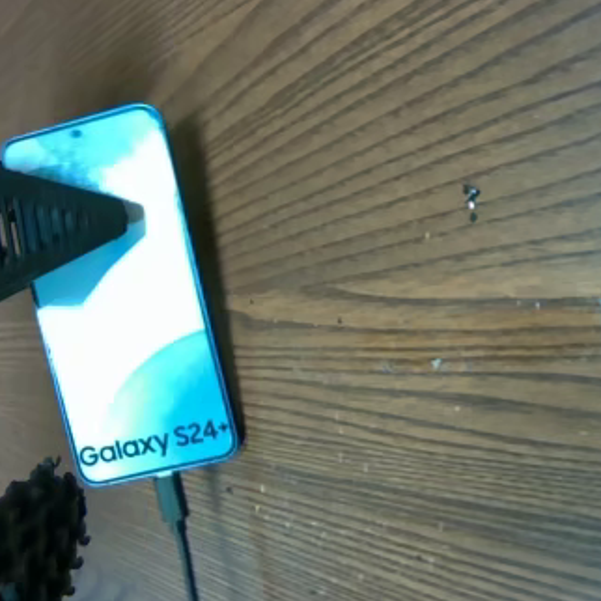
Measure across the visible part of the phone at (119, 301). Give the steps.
True size ≈ 15.8 cm
Endpoints: (76, 119), (161, 473)
Size in pixels = √((161 - 76)² + (473 - 119)²) = 364 px
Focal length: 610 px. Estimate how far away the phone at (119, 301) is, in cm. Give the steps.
Depth = focal length × true size / size in pixels = 610 × 15.8 / 364 = 26.5 cm
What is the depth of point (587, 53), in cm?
16.2
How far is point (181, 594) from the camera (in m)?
0.310
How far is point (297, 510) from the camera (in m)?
0.248
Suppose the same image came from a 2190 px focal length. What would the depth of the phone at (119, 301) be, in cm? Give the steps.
Depth = focal length × true size / size in pixels = 2190 × 15.8 / 364 = 95.1 cm
